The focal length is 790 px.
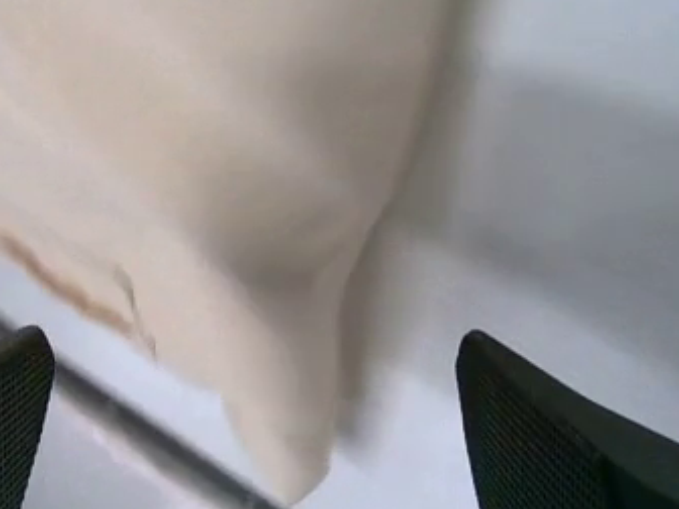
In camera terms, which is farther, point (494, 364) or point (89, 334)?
point (89, 334)

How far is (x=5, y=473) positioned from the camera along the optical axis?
0.397 feet

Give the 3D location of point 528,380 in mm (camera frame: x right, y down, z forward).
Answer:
(27, 18, 117)

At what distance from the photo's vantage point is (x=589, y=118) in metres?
0.155

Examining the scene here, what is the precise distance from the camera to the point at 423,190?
0.617 ft

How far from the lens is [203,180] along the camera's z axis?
0.636ft

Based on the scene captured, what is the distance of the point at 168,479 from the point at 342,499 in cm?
12.5

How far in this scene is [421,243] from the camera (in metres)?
0.199

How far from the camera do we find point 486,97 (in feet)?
0.542

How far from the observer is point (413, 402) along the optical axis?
0.783 feet

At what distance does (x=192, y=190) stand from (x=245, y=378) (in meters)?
0.060

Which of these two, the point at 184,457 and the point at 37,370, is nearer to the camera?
the point at 37,370

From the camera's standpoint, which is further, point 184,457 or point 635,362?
point 184,457

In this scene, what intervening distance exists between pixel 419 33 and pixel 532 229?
5.1 centimetres

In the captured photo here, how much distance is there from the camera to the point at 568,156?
162 millimetres

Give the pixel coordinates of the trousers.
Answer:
(144, 19)

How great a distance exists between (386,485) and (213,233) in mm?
123

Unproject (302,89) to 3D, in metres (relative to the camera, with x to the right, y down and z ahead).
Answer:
(-0.008, -0.036, 0.171)
